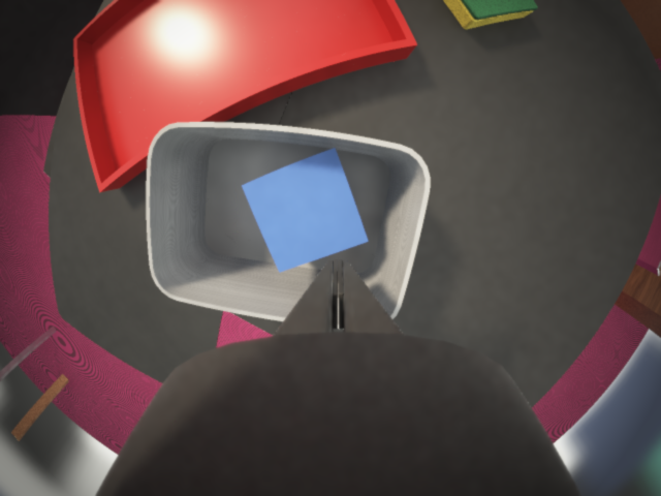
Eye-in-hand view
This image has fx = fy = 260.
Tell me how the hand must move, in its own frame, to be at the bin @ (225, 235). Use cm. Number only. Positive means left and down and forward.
[9.1, -0.5, 6.2]

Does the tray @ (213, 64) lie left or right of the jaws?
left

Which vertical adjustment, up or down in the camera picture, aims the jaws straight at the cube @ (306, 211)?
up

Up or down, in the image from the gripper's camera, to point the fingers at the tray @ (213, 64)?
up

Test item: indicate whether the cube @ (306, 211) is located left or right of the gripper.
left

